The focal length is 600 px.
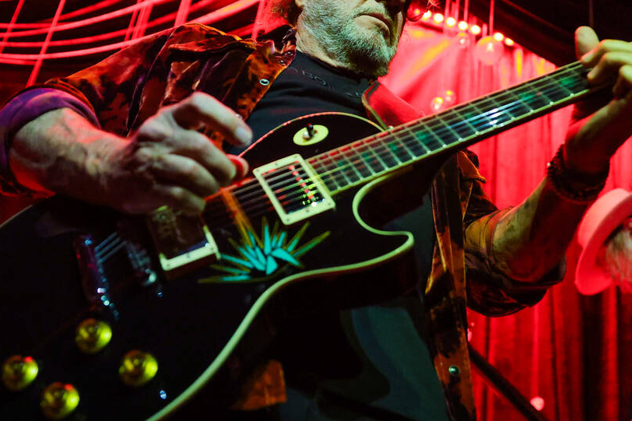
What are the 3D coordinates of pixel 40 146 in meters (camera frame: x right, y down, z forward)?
(-0.51, -0.12, 1.18)

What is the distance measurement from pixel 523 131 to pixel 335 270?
14.3 ft

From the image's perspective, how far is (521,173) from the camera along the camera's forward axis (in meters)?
4.86

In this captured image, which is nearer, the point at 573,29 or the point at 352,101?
the point at 352,101

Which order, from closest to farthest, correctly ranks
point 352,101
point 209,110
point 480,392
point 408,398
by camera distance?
point 209,110 < point 408,398 < point 352,101 < point 480,392

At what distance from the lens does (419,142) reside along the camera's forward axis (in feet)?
4.08

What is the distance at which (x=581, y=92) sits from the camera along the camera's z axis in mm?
1272

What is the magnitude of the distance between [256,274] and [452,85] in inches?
163

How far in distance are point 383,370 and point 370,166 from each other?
392 millimetres

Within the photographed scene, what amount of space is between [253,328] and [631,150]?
193 inches

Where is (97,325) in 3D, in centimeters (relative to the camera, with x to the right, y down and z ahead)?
(-34, 18, 98)

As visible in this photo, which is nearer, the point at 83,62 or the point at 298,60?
the point at 298,60

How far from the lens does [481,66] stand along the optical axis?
496cm

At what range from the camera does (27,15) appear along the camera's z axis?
411 cm

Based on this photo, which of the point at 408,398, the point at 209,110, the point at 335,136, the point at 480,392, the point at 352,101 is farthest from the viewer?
the point at 480,392

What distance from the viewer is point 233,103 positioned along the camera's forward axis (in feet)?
5.01

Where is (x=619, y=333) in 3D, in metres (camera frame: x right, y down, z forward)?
(2.39, 0.97, 4.55)

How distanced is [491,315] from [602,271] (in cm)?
208

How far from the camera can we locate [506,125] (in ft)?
4.09

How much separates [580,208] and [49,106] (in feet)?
3.70

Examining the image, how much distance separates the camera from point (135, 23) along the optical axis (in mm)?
4205

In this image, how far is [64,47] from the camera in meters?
4.22

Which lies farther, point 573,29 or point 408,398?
point 573,29
